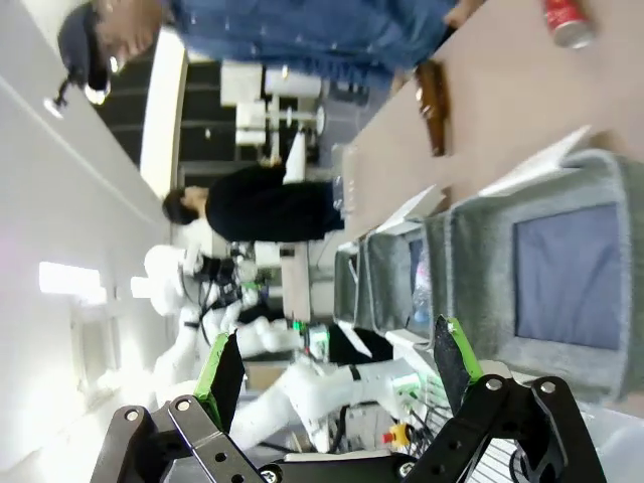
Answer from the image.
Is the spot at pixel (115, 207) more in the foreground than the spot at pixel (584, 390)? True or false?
False.
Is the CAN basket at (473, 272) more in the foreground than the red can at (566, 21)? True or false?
False.
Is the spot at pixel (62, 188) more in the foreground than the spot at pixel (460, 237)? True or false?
False.
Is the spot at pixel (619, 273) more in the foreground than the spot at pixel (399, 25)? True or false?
True.
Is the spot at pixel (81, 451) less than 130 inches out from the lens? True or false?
True.
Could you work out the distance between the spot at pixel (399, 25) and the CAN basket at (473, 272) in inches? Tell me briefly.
Estimated: 20.8 inches.
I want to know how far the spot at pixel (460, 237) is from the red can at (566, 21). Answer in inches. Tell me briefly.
Estimated: 12.3 inches.
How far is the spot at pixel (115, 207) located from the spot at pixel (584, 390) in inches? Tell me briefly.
Close to 155.1 inches.
